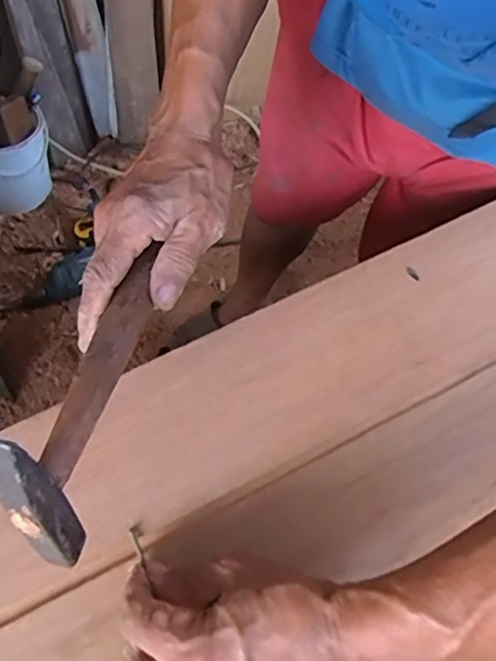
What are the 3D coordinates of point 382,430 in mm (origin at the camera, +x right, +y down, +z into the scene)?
(93, 65, 493)

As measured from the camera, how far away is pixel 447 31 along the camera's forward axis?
358 millimetres

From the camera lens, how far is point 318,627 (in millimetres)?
372

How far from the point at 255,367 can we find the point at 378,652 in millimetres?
187

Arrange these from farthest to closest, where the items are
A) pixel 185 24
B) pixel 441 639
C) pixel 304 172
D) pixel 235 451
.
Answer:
pixel 304 172 > pixel 235 451 > pixel 185 24 > pixel 441 639

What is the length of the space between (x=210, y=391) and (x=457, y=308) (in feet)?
0.68

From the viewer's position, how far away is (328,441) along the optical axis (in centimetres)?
48.7

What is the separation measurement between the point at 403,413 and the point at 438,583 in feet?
0.51

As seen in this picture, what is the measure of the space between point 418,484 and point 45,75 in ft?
3.66

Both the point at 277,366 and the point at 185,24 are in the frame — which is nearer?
the point at 185,24

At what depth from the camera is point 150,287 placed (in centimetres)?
38.2

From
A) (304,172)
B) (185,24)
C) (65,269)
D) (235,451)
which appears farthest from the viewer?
(65,269)

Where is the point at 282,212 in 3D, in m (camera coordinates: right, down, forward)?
(0.043, -0.159, 0.804)

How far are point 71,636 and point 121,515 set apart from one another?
0.07 m

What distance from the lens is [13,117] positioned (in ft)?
3.73

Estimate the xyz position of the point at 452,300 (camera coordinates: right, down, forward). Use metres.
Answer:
(0.158, -0.031, 0.527)

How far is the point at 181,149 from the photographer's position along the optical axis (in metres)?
0.39

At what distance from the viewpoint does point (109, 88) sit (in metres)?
1.36

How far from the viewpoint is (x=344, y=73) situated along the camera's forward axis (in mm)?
584

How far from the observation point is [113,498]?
446 millimetres

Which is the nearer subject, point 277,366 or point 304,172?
point 277,366

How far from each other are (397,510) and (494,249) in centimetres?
22.8
